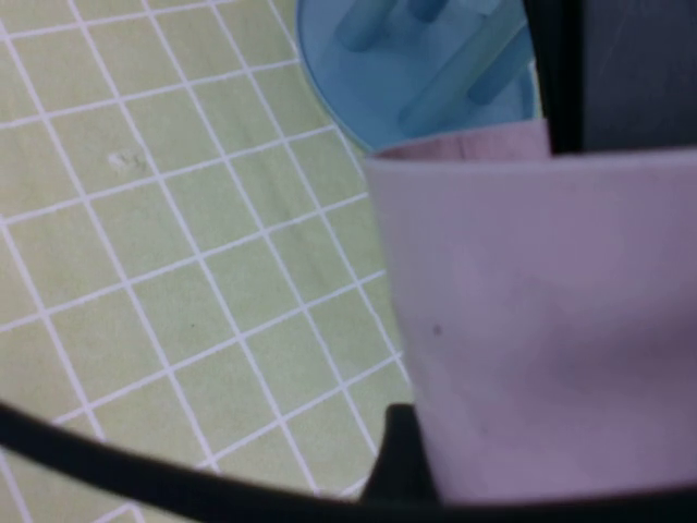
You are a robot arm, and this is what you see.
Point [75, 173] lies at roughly 34.1 centimeters from the camera.
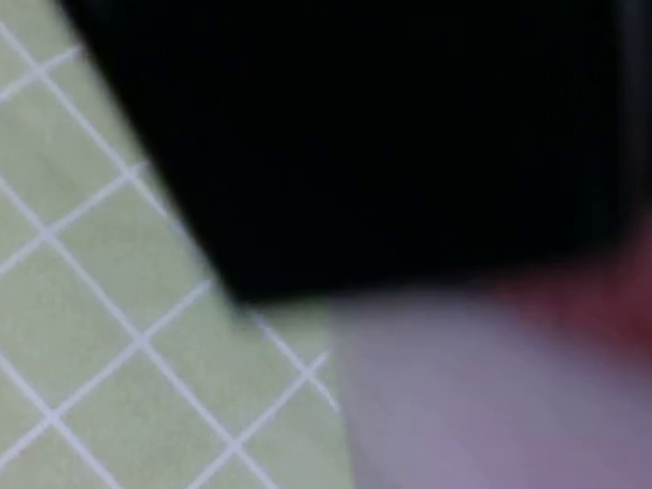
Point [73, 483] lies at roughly 32.1 centimeters from the camera.
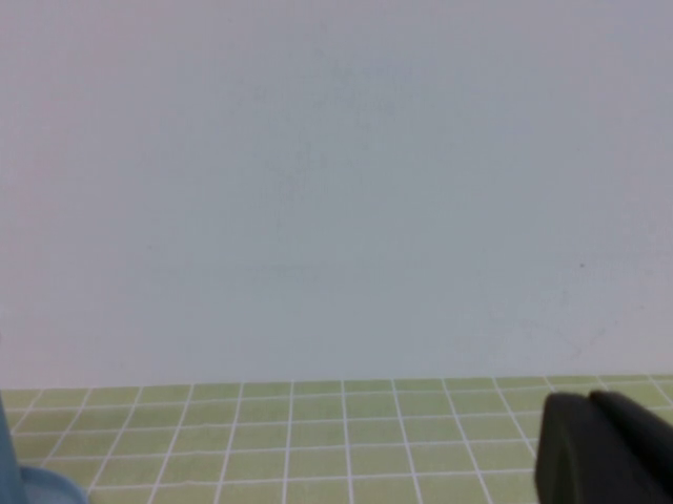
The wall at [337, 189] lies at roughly 53.6 centimeters from the camera.
